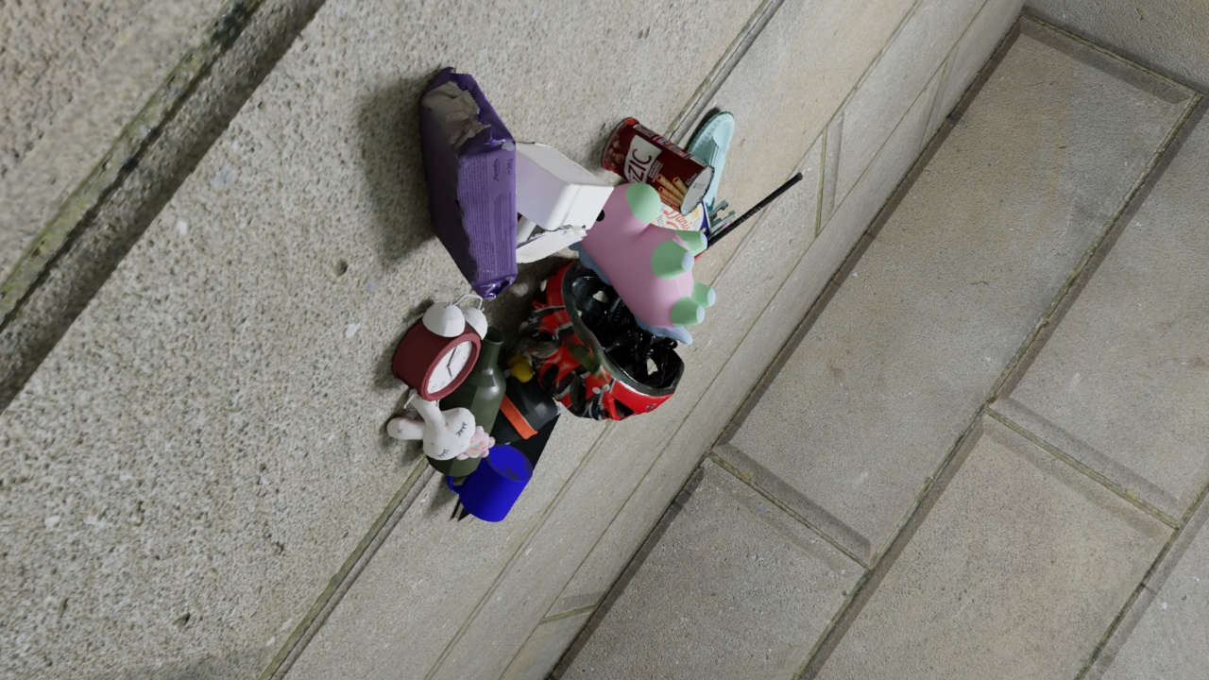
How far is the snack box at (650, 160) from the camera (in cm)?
105.4
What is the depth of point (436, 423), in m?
1.00
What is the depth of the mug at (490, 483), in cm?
124.7
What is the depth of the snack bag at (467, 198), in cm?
77.5
